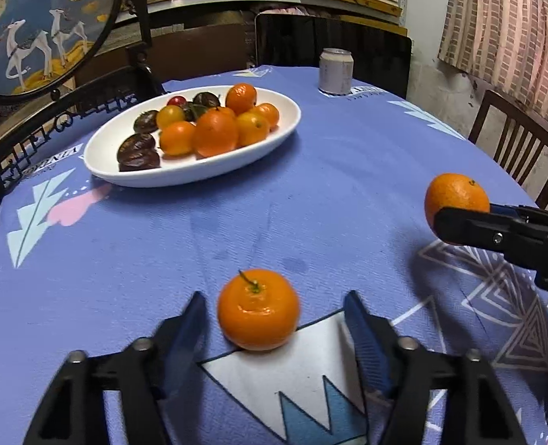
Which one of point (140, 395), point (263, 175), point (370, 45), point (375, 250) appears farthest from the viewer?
point (370, 45)

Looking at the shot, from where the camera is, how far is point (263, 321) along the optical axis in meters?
0.097

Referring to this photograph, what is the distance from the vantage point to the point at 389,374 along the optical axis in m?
0.060

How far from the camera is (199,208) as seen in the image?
0.622 ft

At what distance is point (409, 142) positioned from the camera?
0.926 feet

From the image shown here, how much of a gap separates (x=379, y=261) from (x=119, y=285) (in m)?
0.180

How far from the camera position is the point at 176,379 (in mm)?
69

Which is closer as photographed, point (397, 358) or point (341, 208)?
point (397, 358)

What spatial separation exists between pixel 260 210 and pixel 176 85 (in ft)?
1.573

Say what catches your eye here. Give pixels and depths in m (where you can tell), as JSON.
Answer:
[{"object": "smaller orange", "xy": [257, 309], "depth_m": 0.099}, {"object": "white oval plate", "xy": [216, 170], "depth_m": 0.184}, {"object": "wooden chair", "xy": [518, 148]}, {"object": "drink can", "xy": [336, 71], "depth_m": 0.380}, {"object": "black stand", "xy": [141, 56], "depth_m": 0.333}]

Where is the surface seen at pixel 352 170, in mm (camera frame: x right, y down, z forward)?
(78, -52, 230)

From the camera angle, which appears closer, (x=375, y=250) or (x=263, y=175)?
(x=375, y=250)

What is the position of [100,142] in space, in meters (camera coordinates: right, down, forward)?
(-0.212, -0.100, 0.232)

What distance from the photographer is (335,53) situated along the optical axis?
36.1cm

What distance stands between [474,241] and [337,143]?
207 millimetres

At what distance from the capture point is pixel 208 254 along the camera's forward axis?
0.159 meters

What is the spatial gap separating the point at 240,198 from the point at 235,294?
4.29 inches

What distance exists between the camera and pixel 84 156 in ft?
0.626
